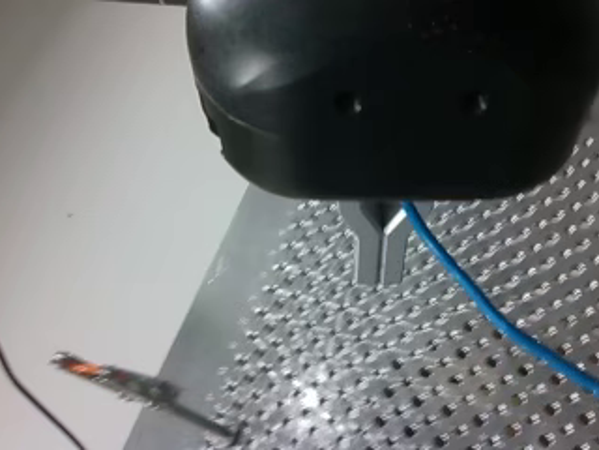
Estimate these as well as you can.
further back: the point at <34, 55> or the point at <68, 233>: the point at <34, 55>
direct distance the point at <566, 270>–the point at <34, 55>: 645 millimetres
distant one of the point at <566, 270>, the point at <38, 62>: the point at <38, 62>
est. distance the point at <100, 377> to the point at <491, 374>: 239 millimetres
